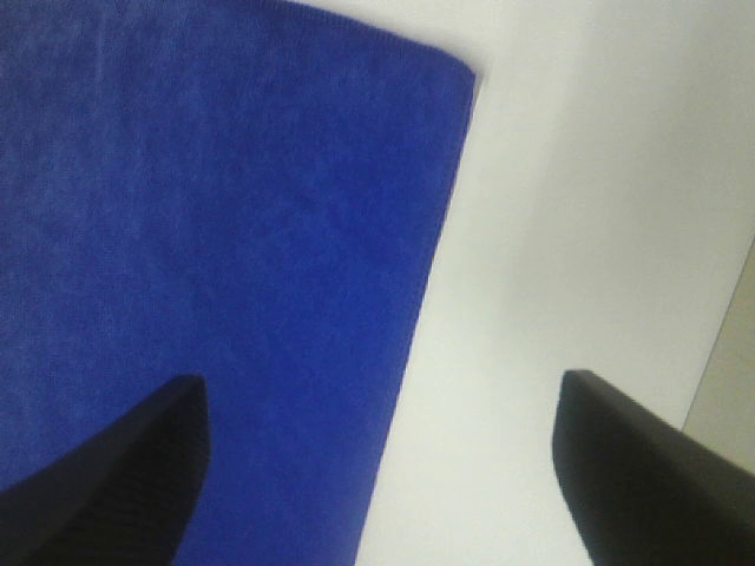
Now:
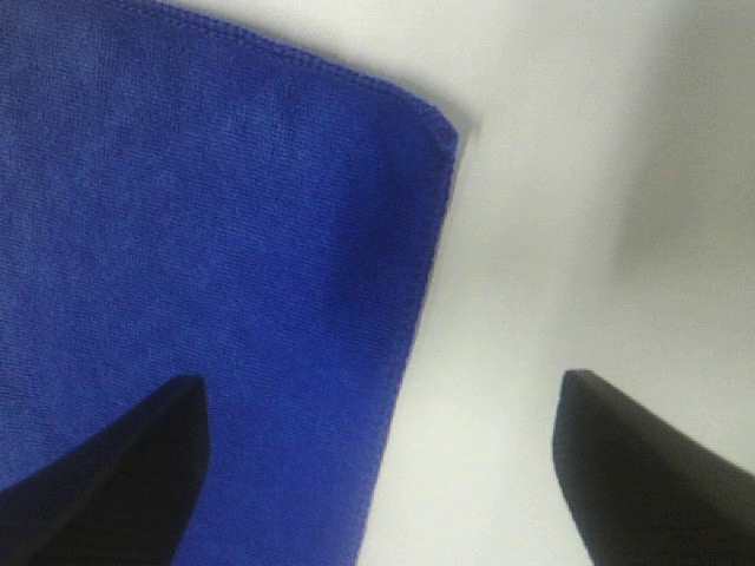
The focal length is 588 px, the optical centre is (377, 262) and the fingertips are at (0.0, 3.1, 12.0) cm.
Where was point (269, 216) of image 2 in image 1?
[355, 138]
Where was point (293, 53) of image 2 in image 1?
[378, 32]
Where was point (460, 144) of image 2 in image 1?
[477, 83]
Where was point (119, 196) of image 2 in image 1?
[262, 127]
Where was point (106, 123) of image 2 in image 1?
[258, 79]
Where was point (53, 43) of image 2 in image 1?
[229, 30]
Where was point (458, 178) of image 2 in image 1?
[475, 110]
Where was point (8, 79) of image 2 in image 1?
[199, 52]
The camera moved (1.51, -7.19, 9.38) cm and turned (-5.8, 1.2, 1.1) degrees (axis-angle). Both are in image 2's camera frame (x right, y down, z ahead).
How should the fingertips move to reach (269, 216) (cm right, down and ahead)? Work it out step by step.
Match in image 1: (355, 138)
Lens distortion: small
With the camera's turn undone = (355, 138) rotated by (5.8, -1.2, -1.1) degrees = (339, 75)
Disparity in y = 75 - 216 = -141 px
Pixels from centre = 75 - 262 = -187 px
Depth = (focal length × move down - pixels from centre × move ahead) / disparity = (588 × (-7.19) - (-187) × 9.38) / (-141) = (-4227.72 - (-1754.06)) / (-141) = -2473.66 / (-141) = 17.5 cm
Right of the camera = (x - centre x) × depth / focal length = (269 - 377) × 17.5 / 588 = -3.2 cm
Down from the camera = (y - centre y) × depth / focal length = (216 - 262) × 17.5 / 588 = -1.4 cm
Offset = (right, down, depth) - fingertips = (-3.2, -1.4, 17.5) - (0.0, 3.1, 12.0) = (-3.2, -4.5, 5.5) cm
Is that point where the fingertips would close? no
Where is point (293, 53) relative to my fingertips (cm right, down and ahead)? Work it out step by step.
Match in image 1: (378, 32)
Lens distortion: small
With the camera's turn undone = (378, 32) rotated by (5.8, -1.2, -1.1) degrees = (360, -40)
Disparity in y = -40 - 53 = -93 px
Pixels from centre = -40 - 262 = -302 px
Depth = (focal length × move down - pixels from centre × move ahead) / disparity = (588 × (-7.19) - (-302) × 9.38) / (-93) = (-4227.72 - (-2832.76)) / (-93) = -1394.96 / (-93) = 15.0 cm
Right of the camera = (x - centre x) × depth / focal length = (293 - 377) × 15.0 / 588 = -2.1 cm
Down from the camera = (y - centre y) × depth / focal length = (53 - 262) × 15.0 / 588 = -5.3 cm
Offset = (right, down, depth) - fingertips = (-2.1, -5.3, 15.0) - (0.0, 3.1, 12.0) = (-2.1, -8.4, 3.0) cm
Is that point where the fingertips would close? no
